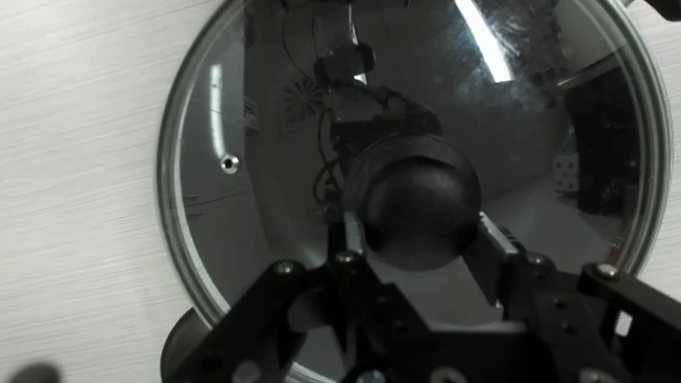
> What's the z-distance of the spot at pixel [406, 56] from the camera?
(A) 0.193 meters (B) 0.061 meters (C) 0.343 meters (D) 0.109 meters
(A)
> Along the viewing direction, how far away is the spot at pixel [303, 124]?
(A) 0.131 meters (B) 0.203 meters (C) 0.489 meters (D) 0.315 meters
(B)
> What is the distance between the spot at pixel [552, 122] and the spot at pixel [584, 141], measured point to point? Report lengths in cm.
1.9 centimeters
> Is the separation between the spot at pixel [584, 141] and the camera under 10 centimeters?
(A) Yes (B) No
(B)
